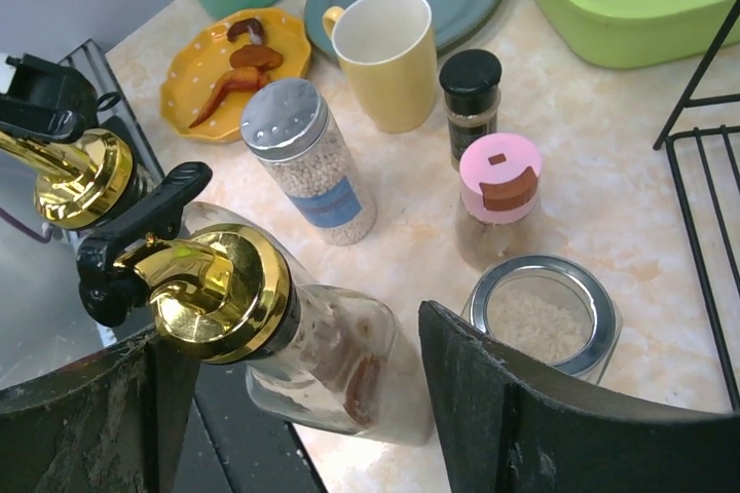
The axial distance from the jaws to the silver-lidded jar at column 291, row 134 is 14.9 cm.
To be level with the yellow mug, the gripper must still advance 31.5 cm.
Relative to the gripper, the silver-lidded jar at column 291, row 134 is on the left.
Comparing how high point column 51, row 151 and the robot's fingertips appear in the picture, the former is higher.
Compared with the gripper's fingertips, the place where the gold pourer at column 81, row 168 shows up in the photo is higher.
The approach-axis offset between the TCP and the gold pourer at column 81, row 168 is 2.9 cm.
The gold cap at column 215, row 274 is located 5.6 cm from the end effector's fingertips.
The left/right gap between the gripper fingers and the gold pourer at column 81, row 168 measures 7.2 cm to the left.
